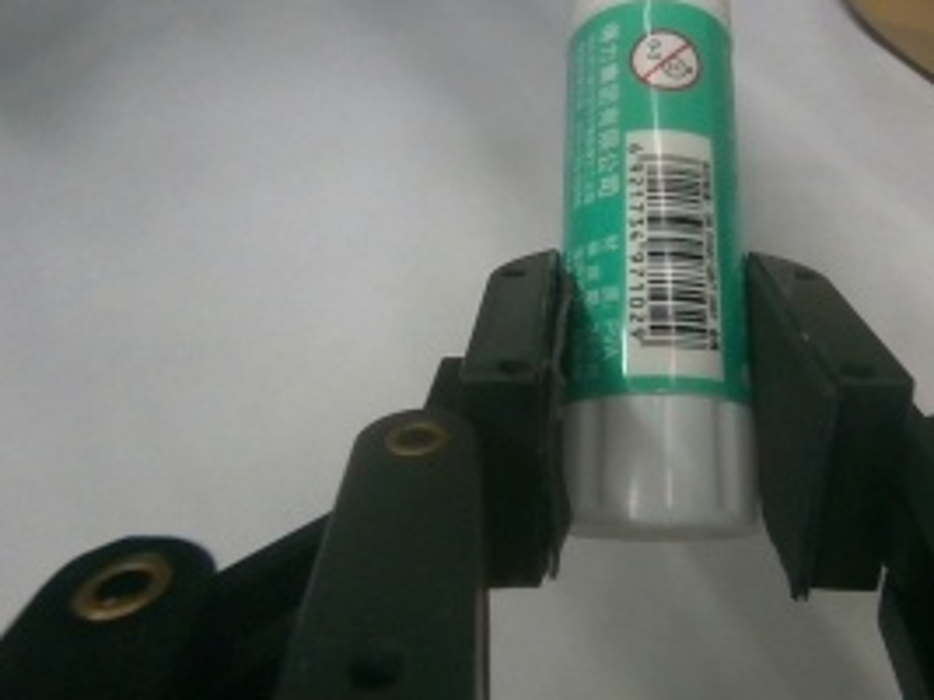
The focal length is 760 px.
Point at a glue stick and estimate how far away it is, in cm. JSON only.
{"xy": [655, 421], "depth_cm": 7.5}
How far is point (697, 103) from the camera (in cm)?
8.9
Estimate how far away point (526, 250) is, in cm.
17.4
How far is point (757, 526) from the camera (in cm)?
7.9
